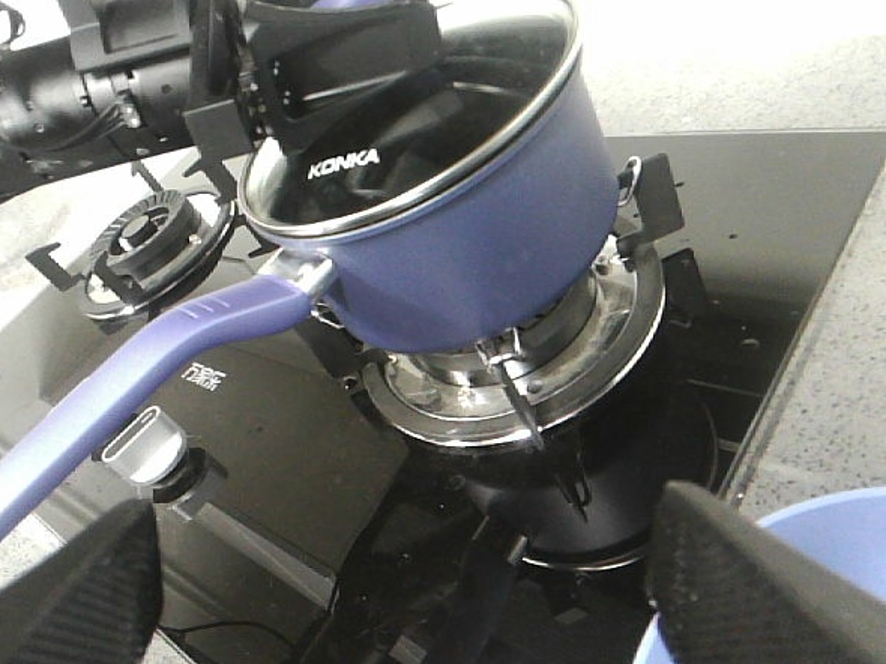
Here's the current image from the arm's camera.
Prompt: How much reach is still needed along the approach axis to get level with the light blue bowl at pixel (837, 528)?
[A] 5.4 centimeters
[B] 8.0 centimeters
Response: B

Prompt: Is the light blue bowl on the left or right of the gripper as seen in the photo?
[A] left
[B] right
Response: B

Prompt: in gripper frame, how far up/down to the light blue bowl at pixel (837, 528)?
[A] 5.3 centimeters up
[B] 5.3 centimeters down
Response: B

